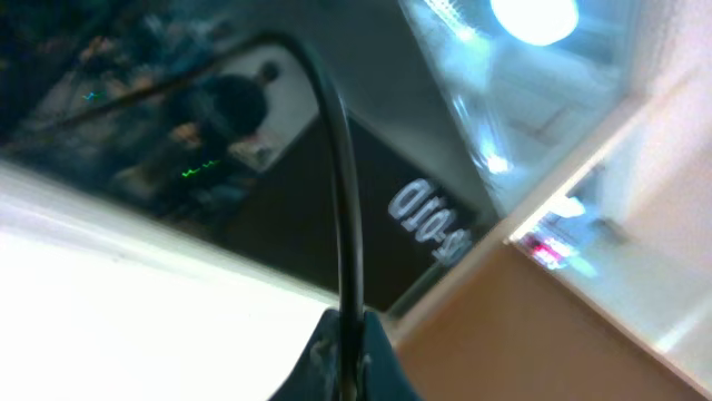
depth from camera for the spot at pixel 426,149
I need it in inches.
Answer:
It's roughly 25.6 in from the lens.
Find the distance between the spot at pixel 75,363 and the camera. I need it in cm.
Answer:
46.3 cm.
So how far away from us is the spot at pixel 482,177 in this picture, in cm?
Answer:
Looks like 79.0 cm.
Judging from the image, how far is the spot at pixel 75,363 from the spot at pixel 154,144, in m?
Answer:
It's about 0.310 m.
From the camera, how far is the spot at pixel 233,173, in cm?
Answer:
It's roughly 48.4 cm from the lens.
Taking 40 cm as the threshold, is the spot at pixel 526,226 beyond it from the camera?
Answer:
yes
